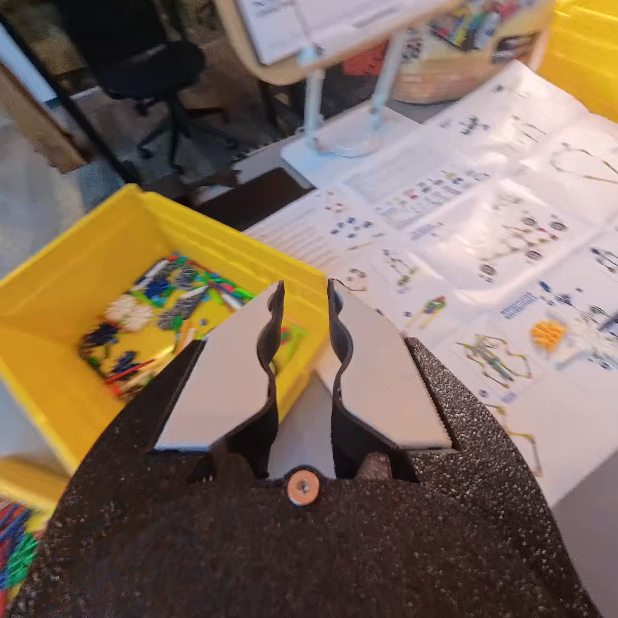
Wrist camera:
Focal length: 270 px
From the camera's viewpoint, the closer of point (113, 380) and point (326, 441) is point (326, 441).
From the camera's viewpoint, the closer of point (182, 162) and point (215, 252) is point (215, 252).
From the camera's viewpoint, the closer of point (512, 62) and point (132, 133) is point (512, 62).
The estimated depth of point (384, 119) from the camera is 503 millimeters.
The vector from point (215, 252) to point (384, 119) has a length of 410 millimeters.
